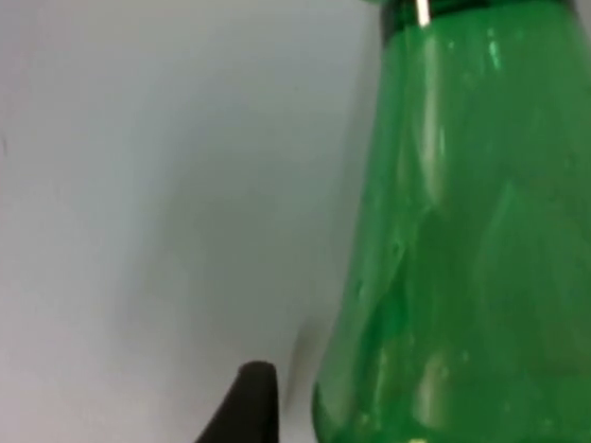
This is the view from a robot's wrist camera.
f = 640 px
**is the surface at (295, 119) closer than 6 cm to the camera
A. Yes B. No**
B. No

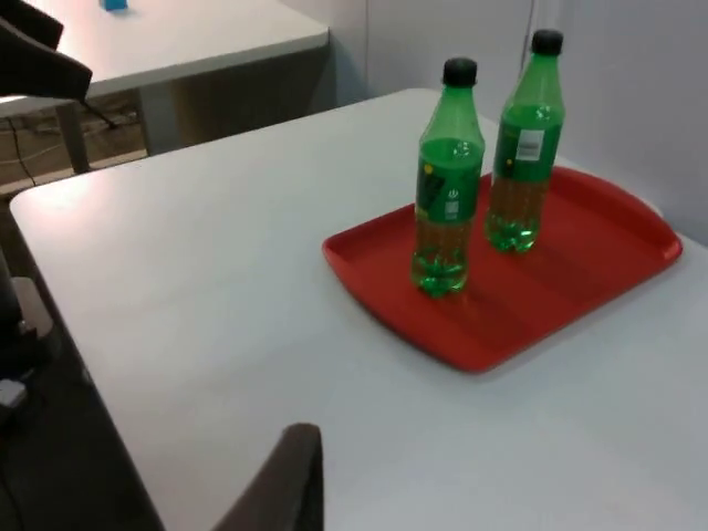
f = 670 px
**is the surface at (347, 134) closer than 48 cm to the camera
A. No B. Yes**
A. No

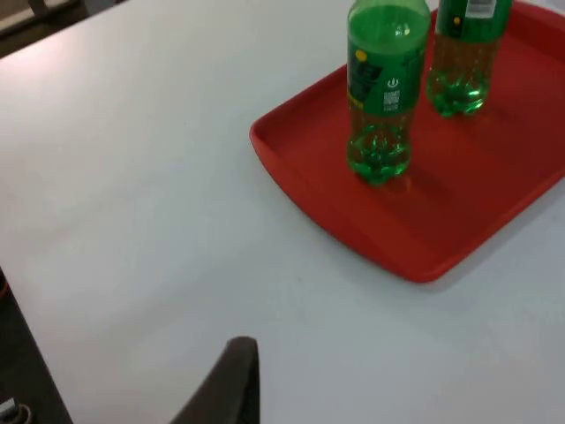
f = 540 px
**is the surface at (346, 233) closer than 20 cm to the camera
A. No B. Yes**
A. No

